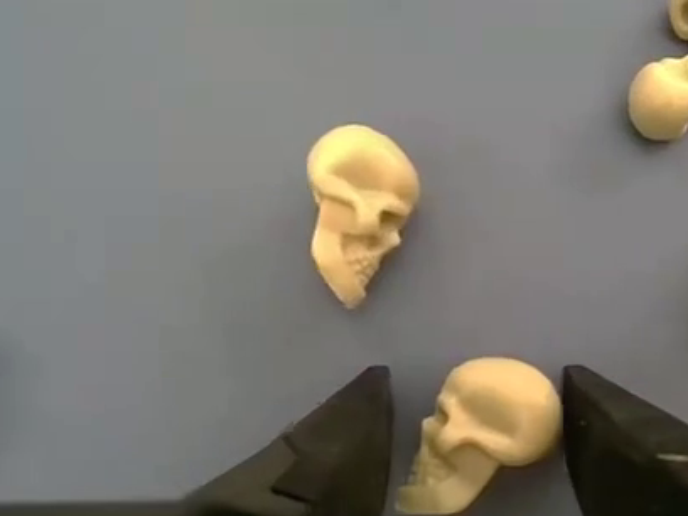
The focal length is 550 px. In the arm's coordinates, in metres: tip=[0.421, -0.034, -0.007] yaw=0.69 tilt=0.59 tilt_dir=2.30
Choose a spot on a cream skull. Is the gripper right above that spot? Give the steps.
Cream skull: at (479, 429)
Going straight down, the gripper lands at: (478, 394)
Gap right in the image ≈ -0.002 m
Gap up in the image ≈ -0.007 m
Image right, in the arm's axes = (cos(yaw), sin(yaw)) = (cos(0.69), sin(0.69)) = (0.771, 0.637)
Image up, in the arm's axes = (-sin(yaw), cos(yaw)) = (-0.637, 0.771)
Move = gap right * image right + gap up * image up = -0.002 * (0.771, 0.637) + (-0.007) * (-0.637, 0.771) = (0.003, -0.007) m
Target = tip + move = (0.421, -0.034) + (0.003, -0.007) = (0.424, -0.041) m
Distance to move = sqrt(0.003^2 + (-0.007)^2) = 0.008 m
Lined up (within 0.02 m)? 0.008 < 0.02, so yes
